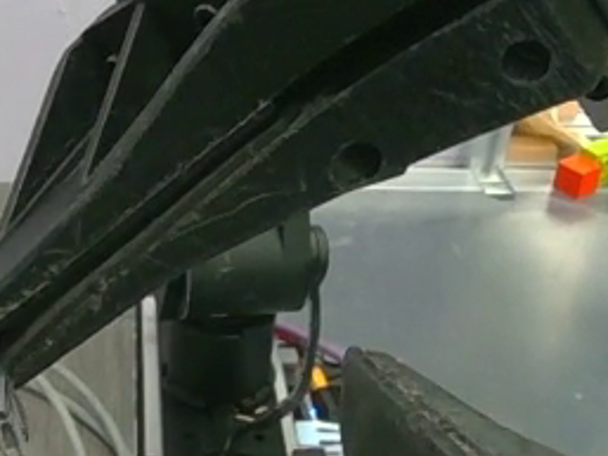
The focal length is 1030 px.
Pixel 173,400 is how far from the camera? Measure in cm. Return JSON. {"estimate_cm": 60.3}
Need depth of pixel 263,10 from the camera. Measure in cm. Return JSON. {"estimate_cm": 16.6}
How far from pixel 263,10 is pixel 173,400? Measure in cm. Return JSON. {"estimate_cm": 46.4}
Is it pixel 1,360 or pixel 360,223 that's closer to the camera? Return JSON. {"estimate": "pixel 1,360"}
From this vantage point, how far off is pixel 327,79? Measure in cm. Return JSON. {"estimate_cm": 17.8}
At what distance from the camera does pixel 348,282 appear? Measure in cm. Return JSON. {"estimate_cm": 75.0}
Judge whether pixel 568,374 lies more than 90 centimeters away from the camera. Return JSON. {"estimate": false}
